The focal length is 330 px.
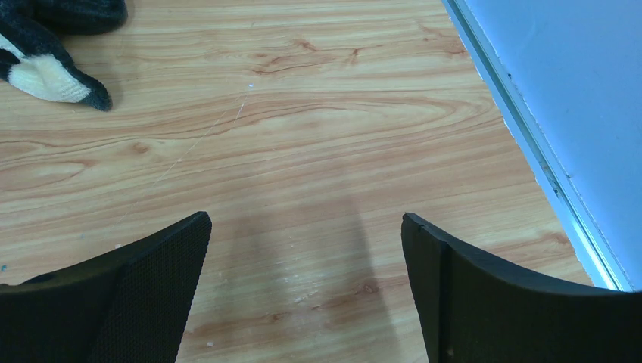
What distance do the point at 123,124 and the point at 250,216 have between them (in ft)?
0.325

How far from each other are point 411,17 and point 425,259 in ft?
0.799

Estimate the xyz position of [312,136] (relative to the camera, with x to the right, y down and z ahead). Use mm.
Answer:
(-4, -29, 219)

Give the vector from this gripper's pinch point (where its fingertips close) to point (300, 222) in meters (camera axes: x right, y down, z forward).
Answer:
(-0.004, 0.006, 0.045)

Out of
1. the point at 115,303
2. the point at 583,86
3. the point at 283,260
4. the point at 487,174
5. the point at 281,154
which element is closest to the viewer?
the point at 115,303

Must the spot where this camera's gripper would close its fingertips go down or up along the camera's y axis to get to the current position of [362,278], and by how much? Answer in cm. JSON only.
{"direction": "down", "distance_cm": 3.7}

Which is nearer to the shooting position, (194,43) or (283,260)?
(283,260)

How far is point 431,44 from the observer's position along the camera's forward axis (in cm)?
27.5

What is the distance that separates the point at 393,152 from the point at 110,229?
178 millimetres

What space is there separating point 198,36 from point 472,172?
8.67 inches

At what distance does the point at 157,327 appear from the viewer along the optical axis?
101mm

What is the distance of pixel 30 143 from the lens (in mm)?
187

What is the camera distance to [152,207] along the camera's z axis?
183 millimetres

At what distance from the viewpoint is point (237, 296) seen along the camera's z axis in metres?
0.172

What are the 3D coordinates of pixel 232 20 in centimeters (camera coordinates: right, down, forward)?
(-6.6, -12.3, 24.9)

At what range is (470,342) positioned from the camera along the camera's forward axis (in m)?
0.083

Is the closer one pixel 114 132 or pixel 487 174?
pixel 114 132

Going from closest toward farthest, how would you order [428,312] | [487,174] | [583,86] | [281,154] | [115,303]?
1. [115,303]
2. [428,312]
3. [281,154]
4. [487,174]
5. [583,86]

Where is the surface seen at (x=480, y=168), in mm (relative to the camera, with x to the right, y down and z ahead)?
(116, -8, 231)

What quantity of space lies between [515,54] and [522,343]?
13.77 inches

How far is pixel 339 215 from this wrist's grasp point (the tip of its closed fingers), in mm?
54

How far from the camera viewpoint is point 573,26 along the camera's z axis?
0.274 m

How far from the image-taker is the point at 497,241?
210 mm

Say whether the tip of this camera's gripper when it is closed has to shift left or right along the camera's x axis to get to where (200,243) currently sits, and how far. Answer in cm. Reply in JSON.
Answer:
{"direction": "left", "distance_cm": 4.4}

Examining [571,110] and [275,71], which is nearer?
[275,71]

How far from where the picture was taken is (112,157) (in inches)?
7.52

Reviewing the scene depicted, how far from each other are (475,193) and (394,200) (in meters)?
0.059
